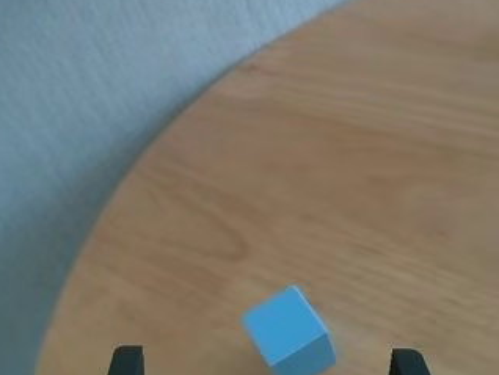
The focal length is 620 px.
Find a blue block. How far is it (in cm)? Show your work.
Pixel: (286, 328)
Edges: (263, 354), (321, 320)
Size in pixels = √((321 - 263)² + (354 - 320)²) = 67 px
Real size ≈ 3.0 cm
Distance from the camera = focal length · real size / size in pixels = 620 · 3.0 / 67 = 27.8 cm
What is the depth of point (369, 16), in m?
0.443
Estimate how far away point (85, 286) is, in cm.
36.0
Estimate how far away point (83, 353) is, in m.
0.331
